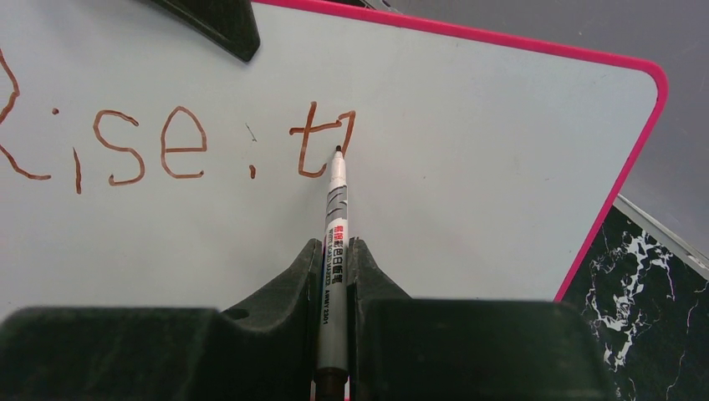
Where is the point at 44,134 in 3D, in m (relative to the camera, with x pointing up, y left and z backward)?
(0.037, 0.165, -0.190)

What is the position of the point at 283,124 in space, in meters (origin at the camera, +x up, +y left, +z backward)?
(0.044, 0.040, -0.198)

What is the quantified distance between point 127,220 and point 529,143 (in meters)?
0.244

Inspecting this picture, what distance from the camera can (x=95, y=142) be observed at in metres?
0.194

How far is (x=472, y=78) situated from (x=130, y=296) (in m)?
0.254

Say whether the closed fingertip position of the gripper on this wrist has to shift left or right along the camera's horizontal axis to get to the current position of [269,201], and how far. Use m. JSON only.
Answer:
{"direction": "left", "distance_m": 0.044}

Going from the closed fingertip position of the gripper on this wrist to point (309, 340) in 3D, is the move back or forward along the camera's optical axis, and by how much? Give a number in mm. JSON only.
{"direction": "back", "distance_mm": 57}

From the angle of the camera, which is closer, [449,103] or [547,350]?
[547,350]

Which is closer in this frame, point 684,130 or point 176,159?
point 176,159

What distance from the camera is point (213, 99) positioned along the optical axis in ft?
0.621

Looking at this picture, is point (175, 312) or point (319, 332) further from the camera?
point (319, 332)

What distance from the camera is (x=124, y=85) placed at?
0.183 meters

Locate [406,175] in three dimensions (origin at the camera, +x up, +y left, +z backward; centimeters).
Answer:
(1.8, -3.0, -21.7)

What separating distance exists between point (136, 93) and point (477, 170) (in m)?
0.193

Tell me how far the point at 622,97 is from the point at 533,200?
7.5 cm

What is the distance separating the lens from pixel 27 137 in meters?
0.190

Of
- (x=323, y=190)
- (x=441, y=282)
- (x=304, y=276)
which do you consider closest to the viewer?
(x=304, y=276)

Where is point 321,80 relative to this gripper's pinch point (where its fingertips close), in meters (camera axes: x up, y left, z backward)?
(0.082, 0.010, -0.040)

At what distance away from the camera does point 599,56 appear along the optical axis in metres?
0.195

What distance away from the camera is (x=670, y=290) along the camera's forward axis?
0.448 metres

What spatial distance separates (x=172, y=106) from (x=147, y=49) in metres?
0.028

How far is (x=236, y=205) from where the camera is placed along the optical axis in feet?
0.711

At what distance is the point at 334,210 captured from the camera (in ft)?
0.533

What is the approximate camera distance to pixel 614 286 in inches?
17.08

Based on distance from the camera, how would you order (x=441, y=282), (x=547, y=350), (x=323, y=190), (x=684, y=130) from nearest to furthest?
(x=547, y=350) → (x=323, y=190) → (x=441, y=282) → (x=684, y=130)

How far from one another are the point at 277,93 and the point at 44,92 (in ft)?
0.380

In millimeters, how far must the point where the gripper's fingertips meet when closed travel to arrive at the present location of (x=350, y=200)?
75
